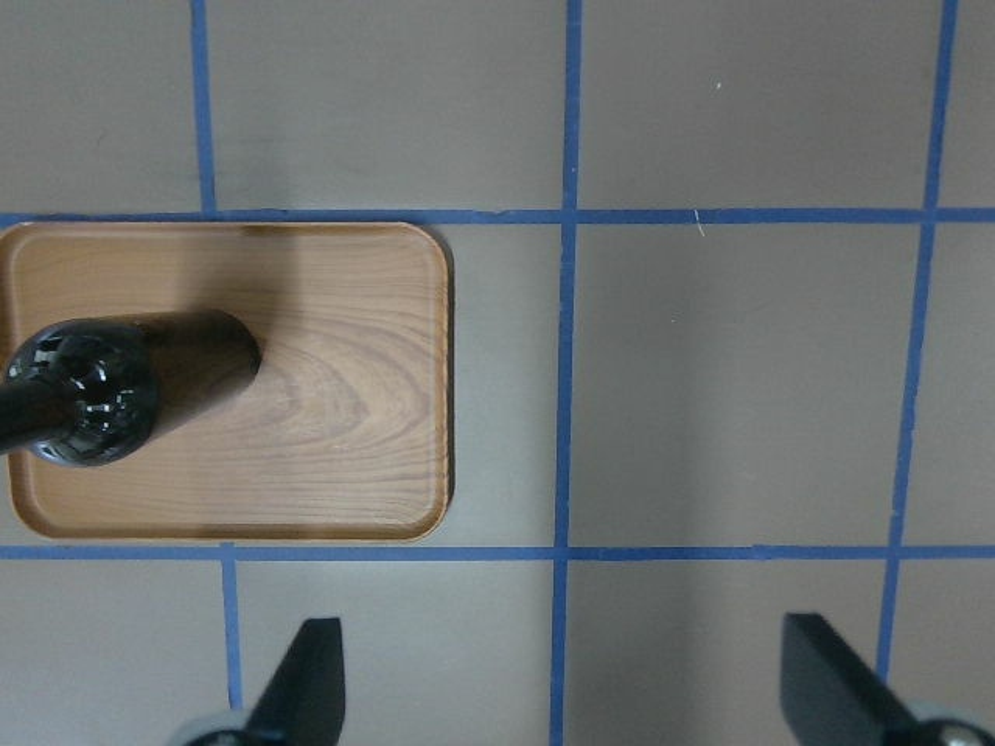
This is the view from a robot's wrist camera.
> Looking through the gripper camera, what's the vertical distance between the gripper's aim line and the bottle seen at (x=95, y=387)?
up: 3.4 cm
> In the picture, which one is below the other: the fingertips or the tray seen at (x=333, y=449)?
the fingertips
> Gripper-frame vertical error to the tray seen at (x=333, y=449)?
down: 3.3 cm
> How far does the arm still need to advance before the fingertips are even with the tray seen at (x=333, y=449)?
35.1 cm
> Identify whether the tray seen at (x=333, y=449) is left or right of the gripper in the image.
left
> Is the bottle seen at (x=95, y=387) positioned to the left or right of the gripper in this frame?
left
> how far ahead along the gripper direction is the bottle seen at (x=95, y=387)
17.4 cm
